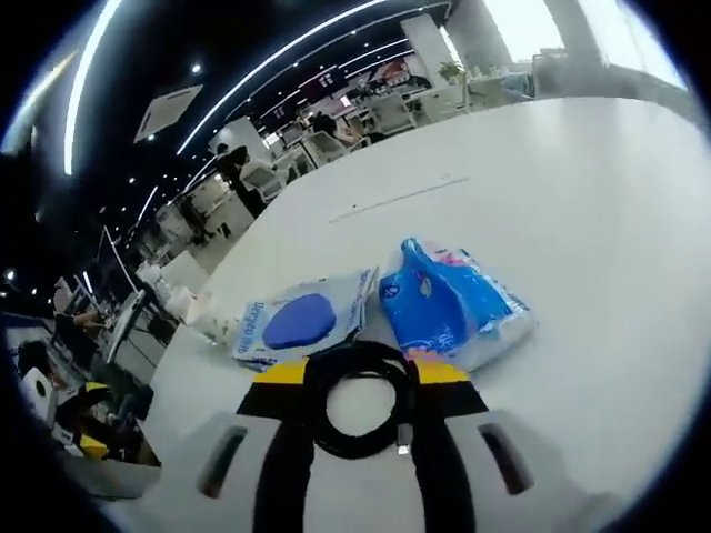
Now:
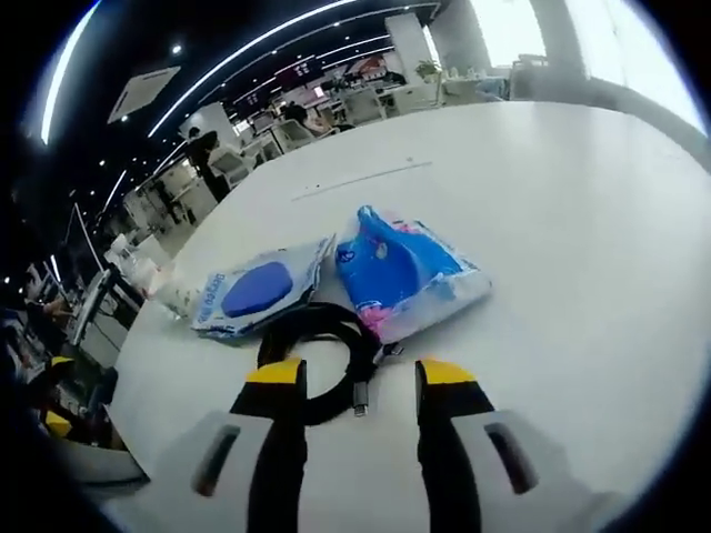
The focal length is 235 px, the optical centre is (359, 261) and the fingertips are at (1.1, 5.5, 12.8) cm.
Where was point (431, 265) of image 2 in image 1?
[478, 310]
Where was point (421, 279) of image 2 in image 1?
[468, 323]
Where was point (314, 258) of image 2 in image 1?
[358, 293]
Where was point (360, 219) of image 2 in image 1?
[404, 252]
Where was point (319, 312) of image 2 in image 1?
[364, 350]
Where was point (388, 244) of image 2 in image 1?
[432, 280]
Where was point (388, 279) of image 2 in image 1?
[433, 318]
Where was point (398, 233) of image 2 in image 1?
[442, 267]
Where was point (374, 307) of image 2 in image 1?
[421, 349]
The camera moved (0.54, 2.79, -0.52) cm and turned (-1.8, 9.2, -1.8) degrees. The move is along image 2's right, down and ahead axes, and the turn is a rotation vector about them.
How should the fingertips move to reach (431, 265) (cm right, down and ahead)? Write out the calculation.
Match in image 1: (478, 310)
Lens distortion: too large to triangulate
Depth by eye ≈ 16.7 cm
Right of the camera ≈ 5.3 cm
Down from the camera ≈ 0.3 cm
From the fingertips = (right, down, depth) − fingertips = (5.3, 0.3, 16.7) − (1.1, 5.5, 12.8) = (4.2, -5.2, 3.9) cm
If I closed now, would that point be between the fingertips? no
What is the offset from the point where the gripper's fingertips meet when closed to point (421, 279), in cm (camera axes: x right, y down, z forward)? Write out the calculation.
Match in image 1: (468, 323)
Lens distortion: too large to triangulate
Depth by eye ≈ 16.5 cm
Right of the camera = (x − centre x) × depth / focal length = (421 − 359) × 16.5 / 235 = 4.4 cm
Down from the camera = (y − centre y) × depth / focal length = (279 − 261) × 16.5 / 235 = 1.3 cm
From the fingertips = (right, down, depth) − fingertips = (4.4, 1.3, 16.5) − (1.1, 5.5, 12.8) = (3.3, -4.2, 3.7) cm
If I closed now, would that point be between the fingertips? no
